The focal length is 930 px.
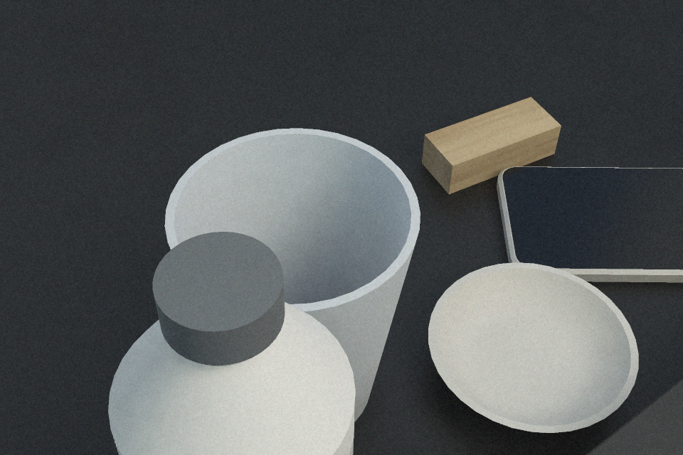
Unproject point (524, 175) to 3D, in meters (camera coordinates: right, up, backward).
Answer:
(0.089, 0.025, -0.450)

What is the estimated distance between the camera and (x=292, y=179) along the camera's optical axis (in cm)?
34.4

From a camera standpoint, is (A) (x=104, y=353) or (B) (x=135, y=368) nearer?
(B) (x=135, y=368)

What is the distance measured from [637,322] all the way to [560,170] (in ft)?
0.293

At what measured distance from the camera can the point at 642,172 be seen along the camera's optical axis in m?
0.453

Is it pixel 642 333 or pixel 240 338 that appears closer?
pixel 240 338

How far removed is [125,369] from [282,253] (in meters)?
0.130

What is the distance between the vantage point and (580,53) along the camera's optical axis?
20.94 inches

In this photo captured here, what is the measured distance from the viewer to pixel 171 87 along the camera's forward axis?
50.6cm

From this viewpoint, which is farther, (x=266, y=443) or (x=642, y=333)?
(x=642, y=333)

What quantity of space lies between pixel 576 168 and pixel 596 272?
6.6cm

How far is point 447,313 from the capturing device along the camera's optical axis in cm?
38.4

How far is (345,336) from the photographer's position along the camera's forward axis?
29.7cm

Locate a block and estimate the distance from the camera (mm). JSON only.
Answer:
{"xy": [489, 144], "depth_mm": 449}

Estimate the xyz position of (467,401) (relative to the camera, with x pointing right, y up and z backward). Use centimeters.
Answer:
(4.7, -6.6, -35.0)

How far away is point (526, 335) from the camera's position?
39.0 cm

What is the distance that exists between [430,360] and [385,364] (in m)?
0.018

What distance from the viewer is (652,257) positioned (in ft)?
1.360
